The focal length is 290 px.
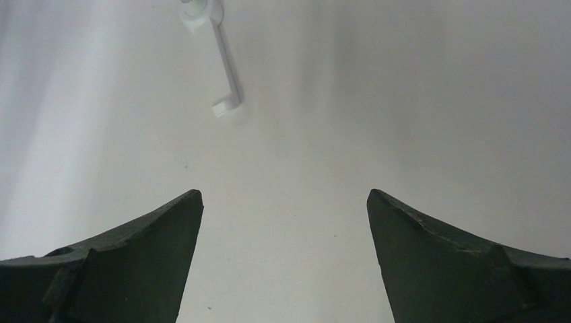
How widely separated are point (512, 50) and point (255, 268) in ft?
1.139

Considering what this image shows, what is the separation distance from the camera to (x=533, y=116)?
26.9cm

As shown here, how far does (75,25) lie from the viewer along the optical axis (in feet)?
1.764

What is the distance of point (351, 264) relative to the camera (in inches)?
10.98

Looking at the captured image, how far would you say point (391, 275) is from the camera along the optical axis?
11.7cm

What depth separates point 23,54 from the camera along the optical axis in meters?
0.563

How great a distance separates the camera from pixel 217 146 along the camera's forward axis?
1.187 ft

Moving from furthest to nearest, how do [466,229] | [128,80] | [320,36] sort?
[128,80] → [320,36] → [466,229]

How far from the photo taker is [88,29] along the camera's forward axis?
1.705 ft

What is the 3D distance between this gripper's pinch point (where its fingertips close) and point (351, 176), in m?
0.167

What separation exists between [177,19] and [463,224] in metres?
0.477

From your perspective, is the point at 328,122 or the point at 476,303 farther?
the point at 328,122

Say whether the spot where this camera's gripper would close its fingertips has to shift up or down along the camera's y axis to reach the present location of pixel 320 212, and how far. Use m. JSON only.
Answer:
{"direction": "down", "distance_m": 0.036}

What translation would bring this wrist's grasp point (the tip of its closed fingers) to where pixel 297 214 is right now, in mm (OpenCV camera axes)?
(12, 39, 158)

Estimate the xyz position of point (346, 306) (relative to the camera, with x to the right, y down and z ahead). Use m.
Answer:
(0.055, 0.135, 0.270)

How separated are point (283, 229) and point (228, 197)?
77 mm

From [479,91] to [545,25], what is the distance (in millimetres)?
94

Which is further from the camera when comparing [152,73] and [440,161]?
[152,73]

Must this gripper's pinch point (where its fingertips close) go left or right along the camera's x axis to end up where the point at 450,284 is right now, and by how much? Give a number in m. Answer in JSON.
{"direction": "right", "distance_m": 0.044}

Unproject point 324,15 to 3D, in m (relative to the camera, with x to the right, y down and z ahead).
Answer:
(0.047, -0.189, 0.372)

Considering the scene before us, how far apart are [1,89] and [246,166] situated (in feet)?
1.845

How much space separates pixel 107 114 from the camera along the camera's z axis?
0.441m

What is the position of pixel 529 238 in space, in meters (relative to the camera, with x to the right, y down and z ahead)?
(0.205, 0.065, 0.244)

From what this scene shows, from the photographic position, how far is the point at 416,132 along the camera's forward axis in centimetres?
29.6

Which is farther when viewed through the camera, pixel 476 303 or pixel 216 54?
pixel 216 54

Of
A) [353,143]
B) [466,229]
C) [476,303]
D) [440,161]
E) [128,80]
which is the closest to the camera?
[476,303]

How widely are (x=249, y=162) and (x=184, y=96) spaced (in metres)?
0.146
